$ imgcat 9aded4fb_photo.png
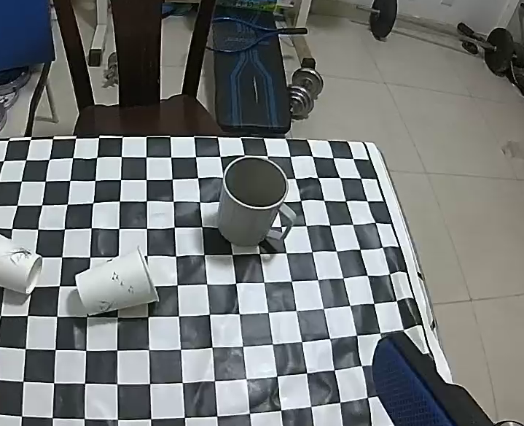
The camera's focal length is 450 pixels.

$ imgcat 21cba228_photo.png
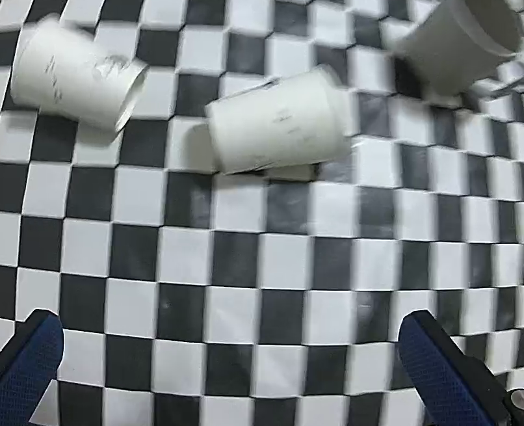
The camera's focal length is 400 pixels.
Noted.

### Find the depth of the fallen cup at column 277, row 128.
0.9 feet

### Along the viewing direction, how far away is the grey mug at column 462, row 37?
0.9 feet

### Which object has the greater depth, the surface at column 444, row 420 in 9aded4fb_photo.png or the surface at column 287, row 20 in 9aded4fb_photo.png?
the surface at column 287, row 20 in 9aded4fb_photo.png

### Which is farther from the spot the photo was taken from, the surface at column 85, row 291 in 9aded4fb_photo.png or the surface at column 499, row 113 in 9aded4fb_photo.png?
the surface at column 499, row 113 in 9aded4fb_photo.png

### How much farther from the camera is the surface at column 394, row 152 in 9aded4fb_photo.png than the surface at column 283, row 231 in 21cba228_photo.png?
5.3 feet

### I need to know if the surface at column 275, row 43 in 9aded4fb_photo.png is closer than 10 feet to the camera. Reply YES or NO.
YES

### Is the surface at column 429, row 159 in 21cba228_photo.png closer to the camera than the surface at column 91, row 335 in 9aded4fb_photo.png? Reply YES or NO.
YES

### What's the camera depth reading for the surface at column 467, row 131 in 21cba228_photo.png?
1.2 feet

